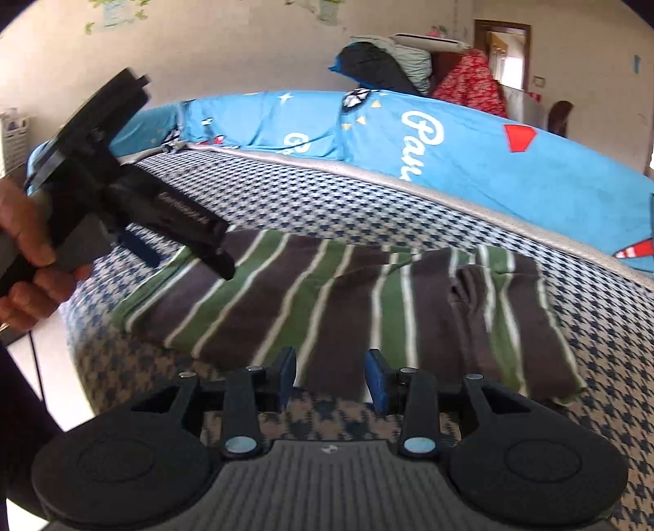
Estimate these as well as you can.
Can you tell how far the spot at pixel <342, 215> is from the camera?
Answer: 42.1 centimeters
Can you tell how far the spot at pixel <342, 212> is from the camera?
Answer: 43.0 centimeters
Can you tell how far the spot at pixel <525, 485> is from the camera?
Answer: 3.8 centimeters
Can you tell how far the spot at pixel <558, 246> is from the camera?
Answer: 36.7 centimeters
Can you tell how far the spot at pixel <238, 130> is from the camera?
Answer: 76.8 centimeters
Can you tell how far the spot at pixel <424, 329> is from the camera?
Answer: 22.5 centimeters
